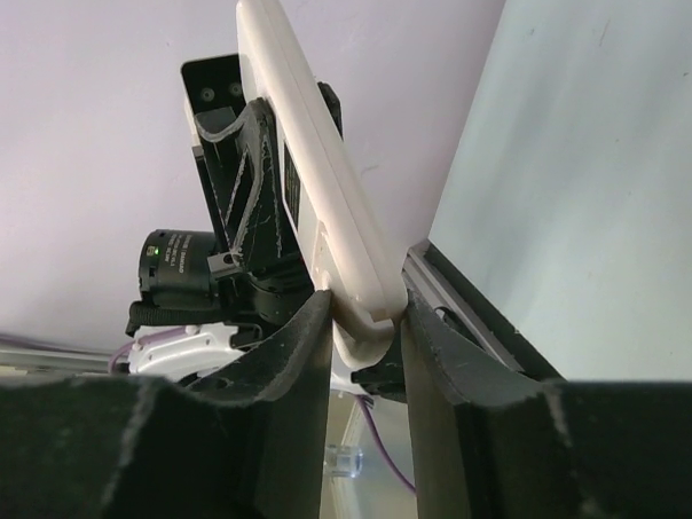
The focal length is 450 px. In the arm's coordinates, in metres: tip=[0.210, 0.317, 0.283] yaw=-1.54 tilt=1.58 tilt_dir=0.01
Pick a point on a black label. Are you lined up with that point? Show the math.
Black label: pixel (291, 173)
Going straight down, the gripper lands: right of the image
Gap right in the image ≈ 0.017 m, ignoring height (the point only appears left of the landing spot because of the viewpoint)
Gap up in the image ≈ 0.031 m
Image right, in the arm's axes = (cos(yaw), sin(yaw)) = (cos(-1.54), sin(-1.54)) = (0.031, -1.000)
Image up, in the arm's axes = (-sin(yaw), cos(yaw)) = (1.000, 0.031)
Move = gap right * image right + gap up * image up = 0.017 * (0.031, -1.000) + 0.031 * (1.000, 0.031) = (0.032, -0.016) m
Goal = tip + move = (0.210, 0.317) + (0.032, -0.016) = (0.242, 0.301) m
Distance to move = sqrt(0.032^2 + (-0.016)^2) = 0.036 m
Lined up (within 0.02 m)? 0.036 >= 0.02, so no
